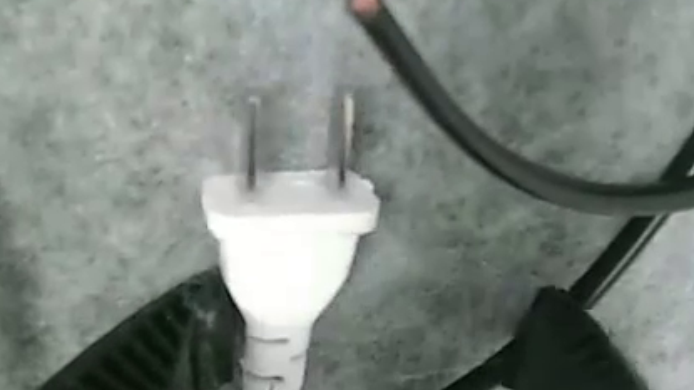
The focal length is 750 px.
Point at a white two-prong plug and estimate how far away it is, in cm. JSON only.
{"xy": [290, 226], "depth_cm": 10.4}
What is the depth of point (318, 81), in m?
0.109
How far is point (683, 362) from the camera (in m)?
0.144
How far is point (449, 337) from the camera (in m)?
0.130
